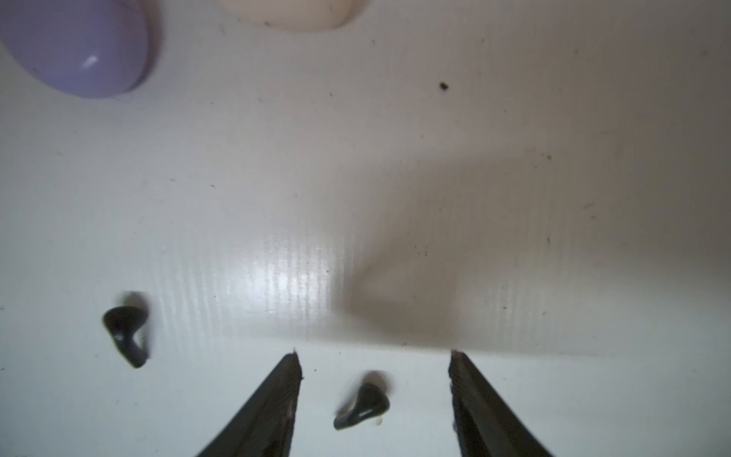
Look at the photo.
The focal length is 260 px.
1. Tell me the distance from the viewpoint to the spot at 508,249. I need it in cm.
11.5
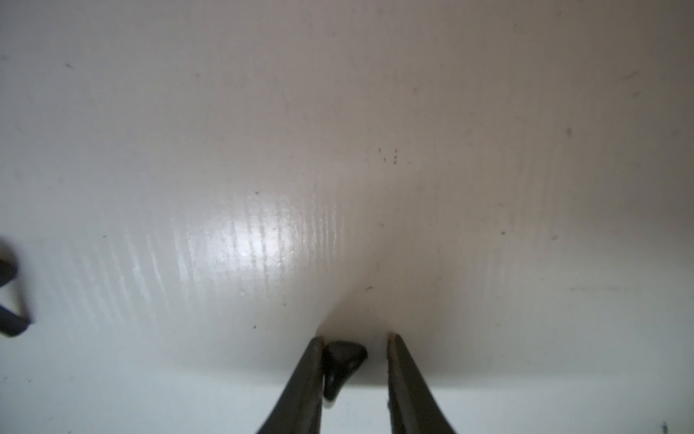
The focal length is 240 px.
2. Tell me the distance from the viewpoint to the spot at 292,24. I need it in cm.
6.7
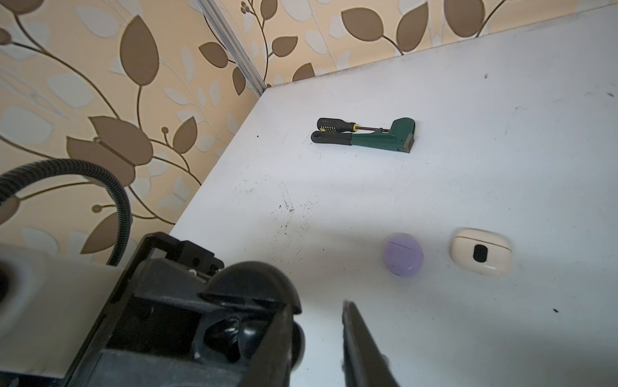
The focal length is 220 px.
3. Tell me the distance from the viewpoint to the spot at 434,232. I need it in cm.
29.6
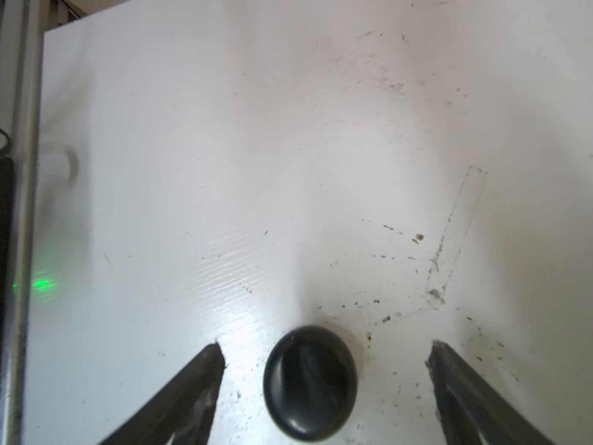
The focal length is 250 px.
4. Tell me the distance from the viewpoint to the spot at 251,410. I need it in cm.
14.5
